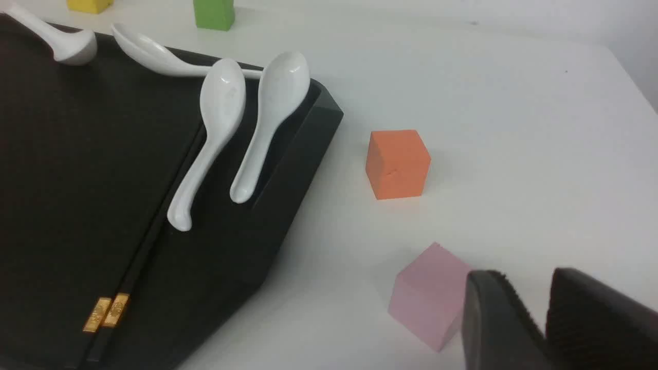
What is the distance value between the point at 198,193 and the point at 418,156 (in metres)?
0.151

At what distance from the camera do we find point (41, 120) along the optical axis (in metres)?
0.368

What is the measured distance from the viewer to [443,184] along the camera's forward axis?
0.346 m

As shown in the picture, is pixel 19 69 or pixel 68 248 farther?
pixel 19 69

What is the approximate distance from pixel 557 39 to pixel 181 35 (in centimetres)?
42.6

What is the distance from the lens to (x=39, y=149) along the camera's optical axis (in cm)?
34.2

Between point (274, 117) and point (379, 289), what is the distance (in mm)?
167

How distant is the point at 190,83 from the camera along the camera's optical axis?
0.420 m

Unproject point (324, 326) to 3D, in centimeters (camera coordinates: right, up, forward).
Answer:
(-0.8, -7.2, 25.4)

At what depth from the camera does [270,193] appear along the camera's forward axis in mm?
296

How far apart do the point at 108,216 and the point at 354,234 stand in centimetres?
15.8

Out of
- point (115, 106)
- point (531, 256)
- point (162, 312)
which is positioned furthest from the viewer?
point (115, 106)

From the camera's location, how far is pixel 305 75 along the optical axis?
0.391 meters

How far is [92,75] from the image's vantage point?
42.0cm

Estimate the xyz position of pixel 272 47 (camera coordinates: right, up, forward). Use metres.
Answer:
(-0.070, 0.153, 0.491)

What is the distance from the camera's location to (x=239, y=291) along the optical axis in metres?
0.243

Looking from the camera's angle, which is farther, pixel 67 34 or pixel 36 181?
pixel 67 34

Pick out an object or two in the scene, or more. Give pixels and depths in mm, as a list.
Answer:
- pink cube (426, 296): 230 mm
- white spoon (216, 118): 366 mm
